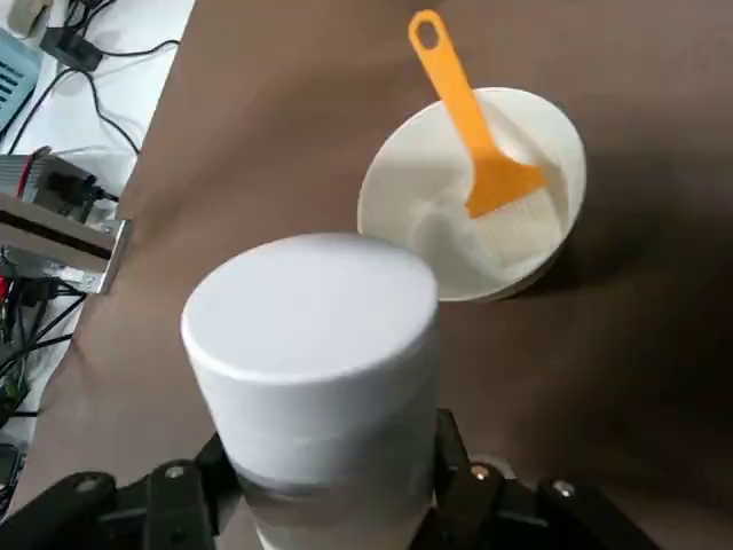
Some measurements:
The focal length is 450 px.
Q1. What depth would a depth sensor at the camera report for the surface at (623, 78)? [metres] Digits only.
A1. 0.246

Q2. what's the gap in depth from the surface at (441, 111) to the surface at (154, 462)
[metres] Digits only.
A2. 0.095

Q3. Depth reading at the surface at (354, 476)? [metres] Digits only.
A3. 0.094

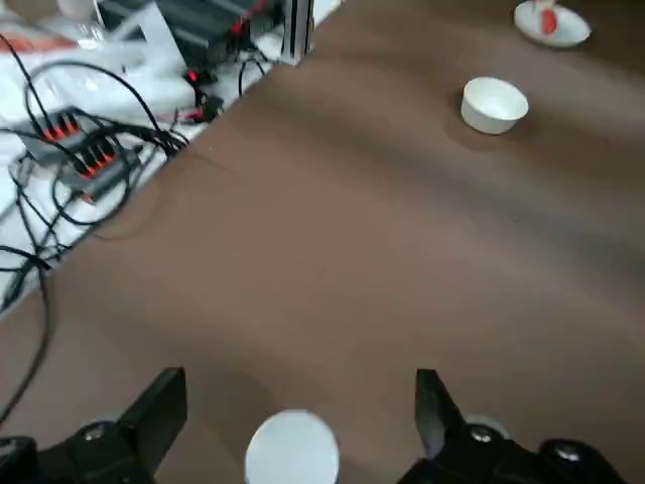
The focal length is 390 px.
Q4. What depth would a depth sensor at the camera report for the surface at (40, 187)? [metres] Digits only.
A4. 0.550

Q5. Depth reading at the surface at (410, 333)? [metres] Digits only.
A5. 0.493

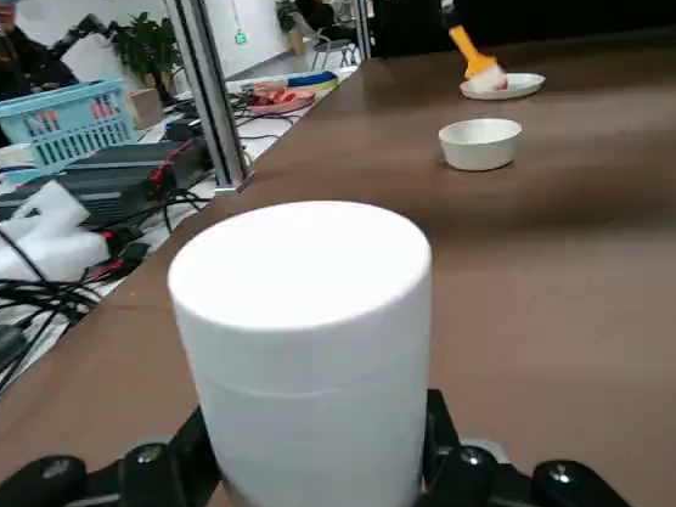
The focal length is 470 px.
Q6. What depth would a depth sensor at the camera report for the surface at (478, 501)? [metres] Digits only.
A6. 0.084

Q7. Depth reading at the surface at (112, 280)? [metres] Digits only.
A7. 0.576

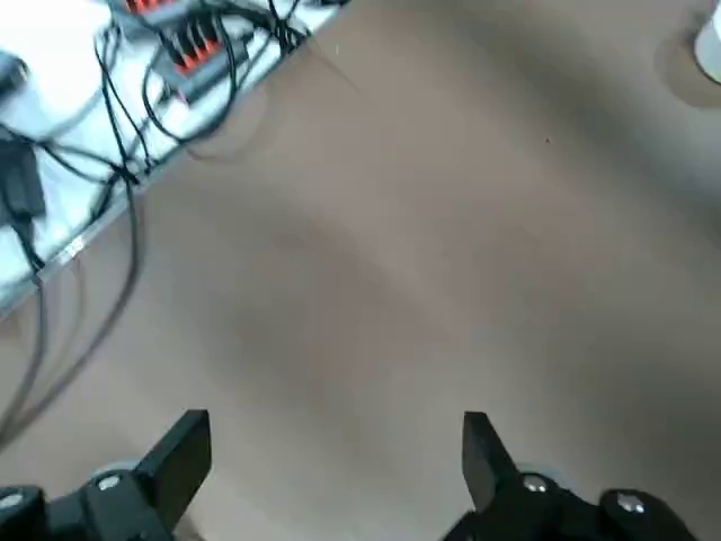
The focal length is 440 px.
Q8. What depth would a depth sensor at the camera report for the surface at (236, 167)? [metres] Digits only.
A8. 0.481

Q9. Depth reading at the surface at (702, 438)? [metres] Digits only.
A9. 0.450

